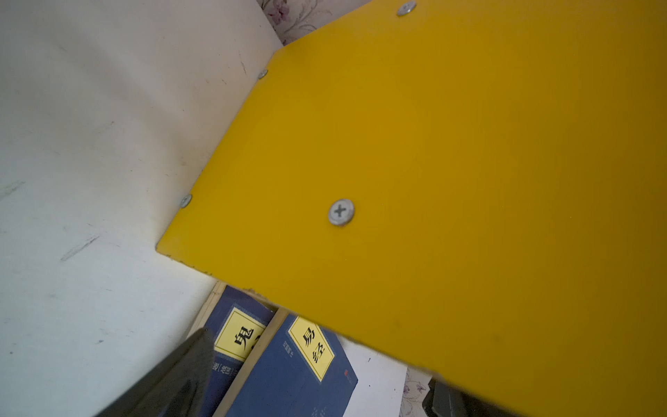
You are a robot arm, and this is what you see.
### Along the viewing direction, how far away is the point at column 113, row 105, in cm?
13.9

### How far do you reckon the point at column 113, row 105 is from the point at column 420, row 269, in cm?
18.6

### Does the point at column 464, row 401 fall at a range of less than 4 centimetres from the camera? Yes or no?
No

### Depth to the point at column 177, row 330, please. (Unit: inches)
6.8

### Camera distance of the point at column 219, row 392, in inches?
7.0

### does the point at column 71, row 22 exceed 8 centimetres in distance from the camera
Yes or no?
Yes

